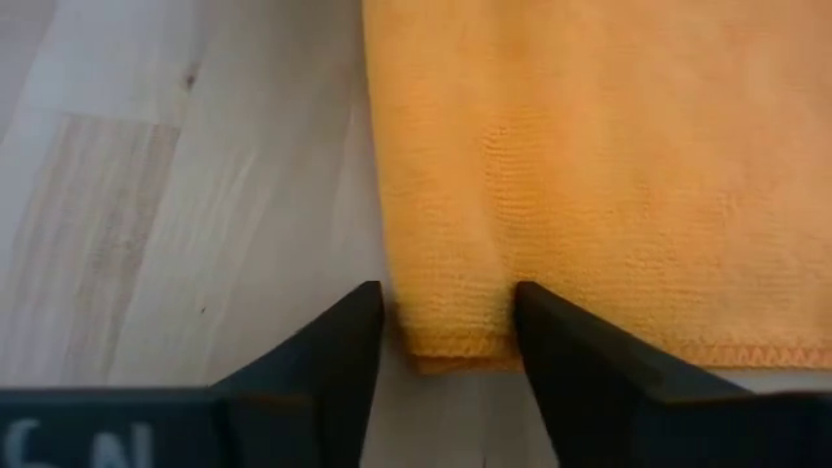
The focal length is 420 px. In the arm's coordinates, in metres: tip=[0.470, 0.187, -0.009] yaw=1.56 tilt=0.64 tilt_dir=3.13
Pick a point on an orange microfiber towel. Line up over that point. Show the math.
Orange microfiber towel: at (602, 129)
Spot straight below the gripper: (455, 305)
Error right in the picture ≈ 0.041 m
Error up in the picture ≈ 0.049 m
Picture right, in the arm's axes = (cos(yaw), sin(yaw)) = (cos(1.56), sin(1.56)) = (0.011, 1.000)
Picture up, in the arm's axes = (-sin(yaw), cos(yaw)) = (-1.000, 0.011)
Move = error right × picture right + error up × picture up = 0.041 × (0.011, 1.000) + 0.049 × (-1.000, 0.011) = (-0.049, 0.042) m
New position = tip + move = (0.470, 0.187) + (-0.049, 0.042) = (0.421, 0.229) m
Distance to move = √((-0.049)² + 0.042²) = 0.065 m
Already lined up (within 0.02 m)? 0.065 ≥ 0.02, so no
